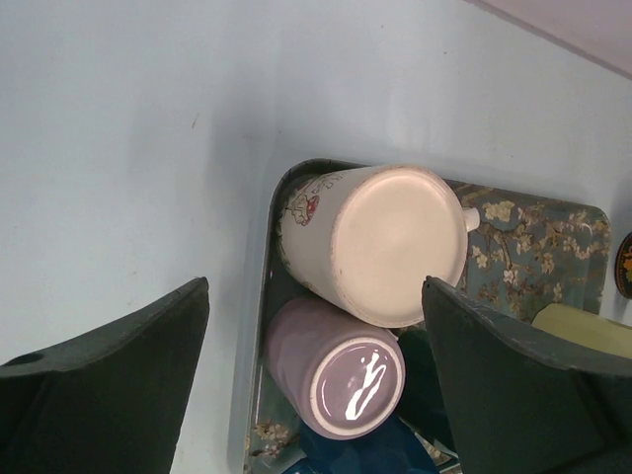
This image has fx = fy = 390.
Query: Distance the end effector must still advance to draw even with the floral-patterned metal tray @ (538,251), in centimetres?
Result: 19.3 cm
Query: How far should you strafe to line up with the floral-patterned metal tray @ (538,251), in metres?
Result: 0.259 m right
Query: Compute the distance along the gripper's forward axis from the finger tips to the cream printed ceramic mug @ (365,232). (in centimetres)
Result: 6.7 cm
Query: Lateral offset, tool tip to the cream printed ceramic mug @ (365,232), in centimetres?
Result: 2.9 cm right
